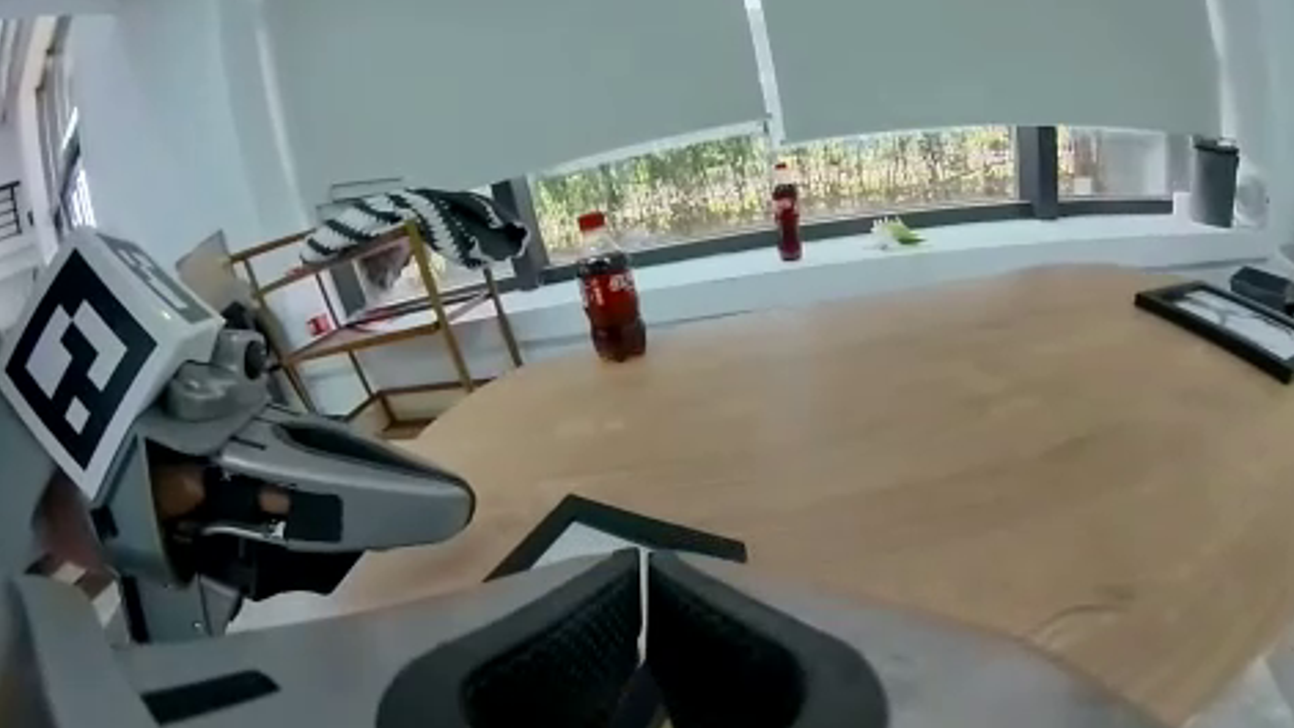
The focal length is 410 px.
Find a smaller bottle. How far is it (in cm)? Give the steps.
Position in the image: (608, 284)
Edges: (590, 212), (625, 359)
Apparent size = √((625 - 590)² + (359 - 212)²) = 151 px
Actual size ≈ 16.7 cm
Distance from the camera = focal length · actual size / apparent size = 410 · 16.7 / 151 = 45.3 cm
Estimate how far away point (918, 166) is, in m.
1.148
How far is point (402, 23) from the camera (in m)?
1.100
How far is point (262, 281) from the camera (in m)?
1.390
